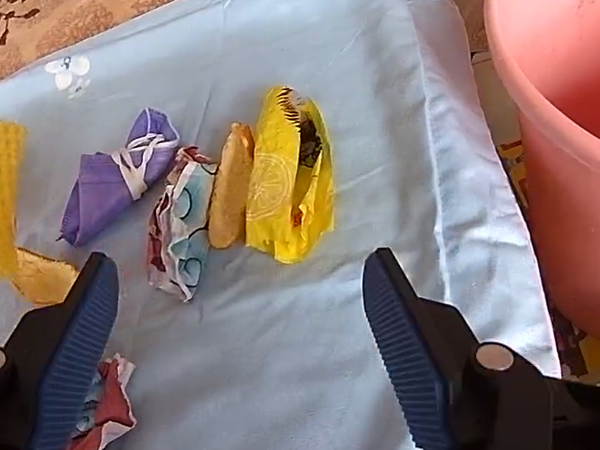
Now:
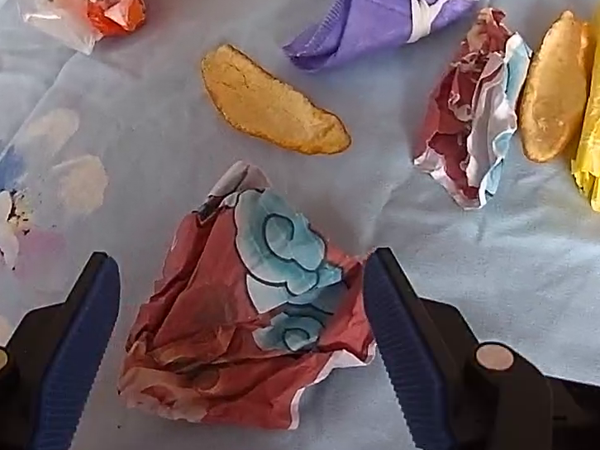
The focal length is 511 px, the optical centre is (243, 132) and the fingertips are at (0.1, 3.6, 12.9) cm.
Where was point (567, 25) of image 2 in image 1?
[235, 133]
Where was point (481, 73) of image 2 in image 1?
[166, 204]
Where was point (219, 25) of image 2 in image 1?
[21, 233]
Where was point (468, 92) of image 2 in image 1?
[160, 221]
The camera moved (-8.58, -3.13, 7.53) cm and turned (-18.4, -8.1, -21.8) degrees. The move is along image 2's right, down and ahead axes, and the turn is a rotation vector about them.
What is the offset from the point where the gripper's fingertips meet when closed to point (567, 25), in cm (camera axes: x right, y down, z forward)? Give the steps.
Match in image 1: (235, 133)
Lens distortion: too large to triangulate
Depth by eye ≈ 17.5 cm
Right of the camera ≈ 13.3 cm
Down from the camera ≈ -4.4 cm
From the fingertips = (right, down, depth) - fingertips = (13.3, -4.4, 17.5) - (0.1, 3.6, 12.9) = (13.2, -8.0, 4.6) cm
Is that point where the fingertips would close? no
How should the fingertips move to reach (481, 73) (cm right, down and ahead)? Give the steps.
Match in image 1: (166, 204)
Lens distortion: too large to triangulate
Depth by eye ≈ 17.0 cm
Right of the camera ≈ 8.6 cm
Down from the camera ≈ -2.2 cm
From the fingertips = (right, down, depth) - fingertips = (8.6, -2.2, 17.0) - (0.1, 3.6, 12.9) = (8.5, -5.8, 4.1) cm
Is that point where the fingertips would close? no
